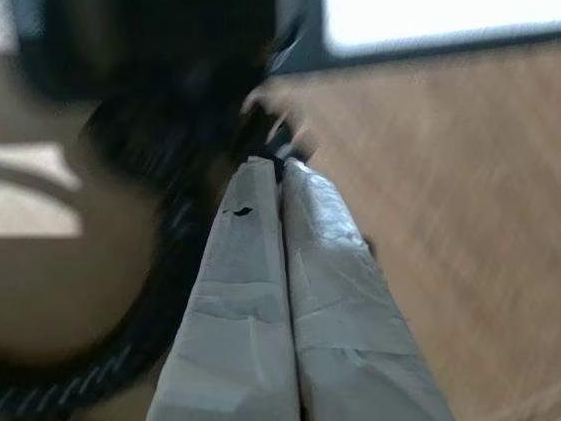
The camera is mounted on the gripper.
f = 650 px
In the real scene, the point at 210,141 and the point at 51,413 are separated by 8.7 cm, point to point.
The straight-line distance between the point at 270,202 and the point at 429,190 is 8.5 cm.
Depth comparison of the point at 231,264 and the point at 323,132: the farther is the point at 323,132.
